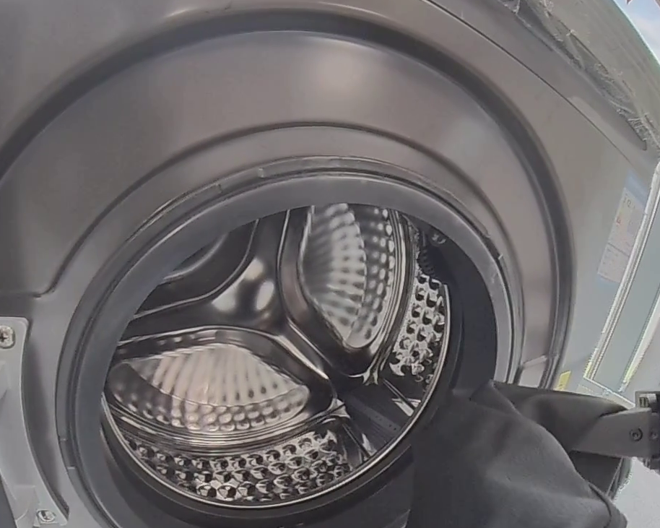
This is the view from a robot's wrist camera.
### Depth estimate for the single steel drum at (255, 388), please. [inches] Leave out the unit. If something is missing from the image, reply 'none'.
21.0

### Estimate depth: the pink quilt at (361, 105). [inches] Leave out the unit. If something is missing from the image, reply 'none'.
none

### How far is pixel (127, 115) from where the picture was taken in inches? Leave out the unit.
5.9

